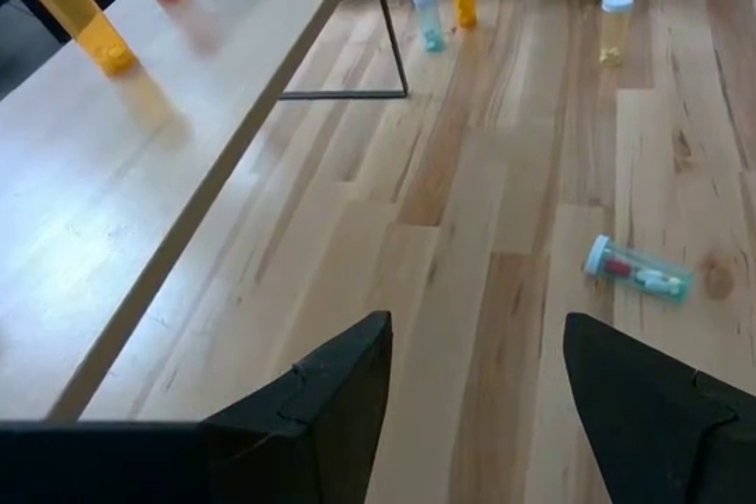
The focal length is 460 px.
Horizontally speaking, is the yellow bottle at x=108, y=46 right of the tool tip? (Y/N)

N

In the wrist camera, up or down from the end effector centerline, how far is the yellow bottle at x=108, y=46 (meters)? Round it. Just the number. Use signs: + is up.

0.08

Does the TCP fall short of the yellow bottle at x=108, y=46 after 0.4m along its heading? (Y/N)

N

